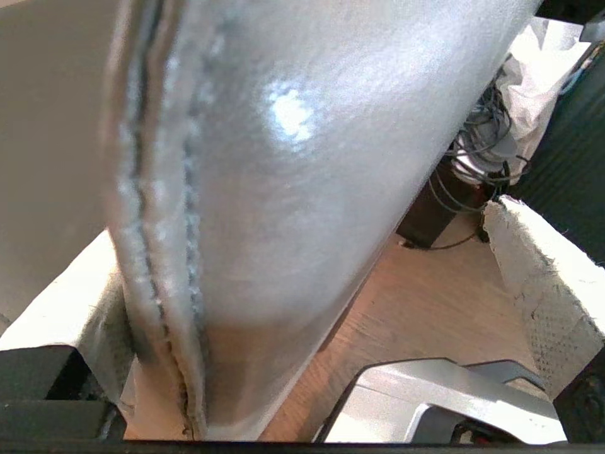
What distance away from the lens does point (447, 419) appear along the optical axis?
0.575m

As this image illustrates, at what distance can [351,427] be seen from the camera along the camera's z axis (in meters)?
0.564

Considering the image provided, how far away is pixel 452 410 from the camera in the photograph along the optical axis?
580mm

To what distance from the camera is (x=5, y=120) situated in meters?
0.310

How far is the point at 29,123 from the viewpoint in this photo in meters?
0.314

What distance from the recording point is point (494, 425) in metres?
0.576

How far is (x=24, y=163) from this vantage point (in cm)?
29.1

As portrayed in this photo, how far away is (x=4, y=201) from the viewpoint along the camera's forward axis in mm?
271

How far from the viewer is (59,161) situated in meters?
0.301
